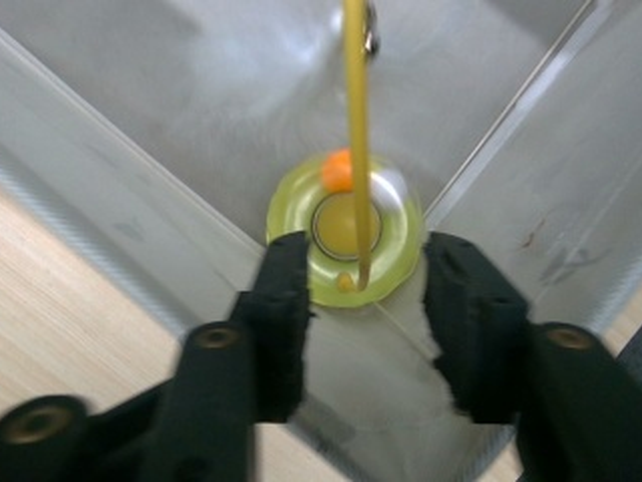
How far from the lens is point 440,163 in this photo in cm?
28.0

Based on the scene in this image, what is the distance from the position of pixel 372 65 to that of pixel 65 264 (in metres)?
0.24

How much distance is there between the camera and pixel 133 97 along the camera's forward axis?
28.8 cm

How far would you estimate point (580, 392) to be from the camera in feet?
0.19

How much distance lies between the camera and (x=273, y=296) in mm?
81

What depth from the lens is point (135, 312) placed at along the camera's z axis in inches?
11.70

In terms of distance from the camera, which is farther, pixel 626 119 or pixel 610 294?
pixel 626 119

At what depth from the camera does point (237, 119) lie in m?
0.28

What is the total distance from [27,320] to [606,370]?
13.45 inches

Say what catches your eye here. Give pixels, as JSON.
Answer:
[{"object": "yellow-green disc", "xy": [348, 231]}]

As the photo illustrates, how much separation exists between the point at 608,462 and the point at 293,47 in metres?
0.28

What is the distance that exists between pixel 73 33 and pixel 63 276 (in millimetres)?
161

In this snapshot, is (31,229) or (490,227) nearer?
(490,227)

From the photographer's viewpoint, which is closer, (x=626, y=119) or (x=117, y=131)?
(x=626, y=119)

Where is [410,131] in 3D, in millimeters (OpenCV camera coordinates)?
(58, -71, 281)

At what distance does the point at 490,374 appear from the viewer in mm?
76

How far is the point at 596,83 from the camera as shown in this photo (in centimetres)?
19.4

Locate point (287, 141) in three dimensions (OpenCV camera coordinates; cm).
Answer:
(-2.1, -6.5, 28.4)
